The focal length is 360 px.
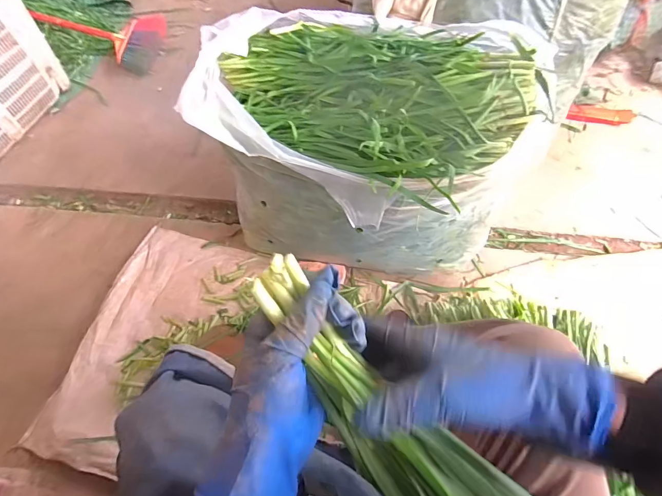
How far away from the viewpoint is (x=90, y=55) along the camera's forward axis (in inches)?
59.57

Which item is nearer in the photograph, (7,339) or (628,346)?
(7,339)

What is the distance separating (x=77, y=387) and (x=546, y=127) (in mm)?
1360

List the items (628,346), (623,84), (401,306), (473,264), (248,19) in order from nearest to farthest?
(248,19) < (401,306) < (473,264) < (628,346) < (623,84)

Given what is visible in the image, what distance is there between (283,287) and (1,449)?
3.034 feet

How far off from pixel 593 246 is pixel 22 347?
1.531 m

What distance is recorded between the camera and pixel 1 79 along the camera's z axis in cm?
113.7

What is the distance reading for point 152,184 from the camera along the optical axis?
1.155 m

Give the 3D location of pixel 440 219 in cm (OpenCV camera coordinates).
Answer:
(21.5, -5.5, 69.7)

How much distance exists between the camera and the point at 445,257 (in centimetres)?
81.0

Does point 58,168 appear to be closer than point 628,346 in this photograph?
No

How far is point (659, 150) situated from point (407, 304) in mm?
1138

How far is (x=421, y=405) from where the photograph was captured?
0.210 meters

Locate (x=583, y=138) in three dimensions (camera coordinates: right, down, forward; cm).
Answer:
(89.2, -38.6, 124.6)

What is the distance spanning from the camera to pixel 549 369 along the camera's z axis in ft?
0.700

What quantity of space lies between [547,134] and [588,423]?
1.059m

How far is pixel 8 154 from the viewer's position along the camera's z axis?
3.917 feet

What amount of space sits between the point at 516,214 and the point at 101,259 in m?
1.187

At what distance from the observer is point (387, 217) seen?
0.679 metres

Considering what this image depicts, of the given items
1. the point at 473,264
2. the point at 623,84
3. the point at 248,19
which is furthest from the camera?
the point at 623,84

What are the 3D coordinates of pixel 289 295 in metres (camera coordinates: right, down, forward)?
(-0.030, 0.034, 0.256)

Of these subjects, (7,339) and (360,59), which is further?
(7,339)

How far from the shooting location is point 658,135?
1250 millimetres
